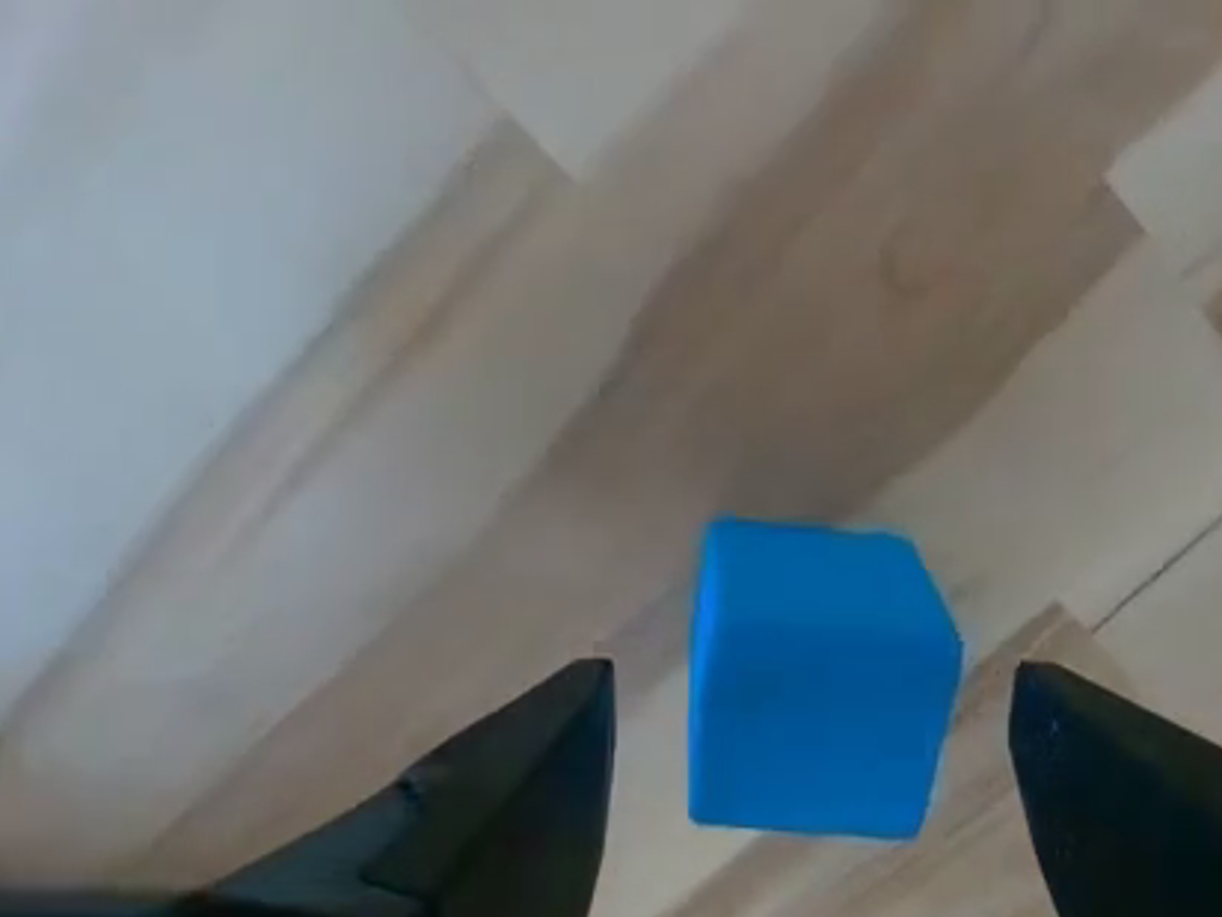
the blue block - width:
1.2 inches
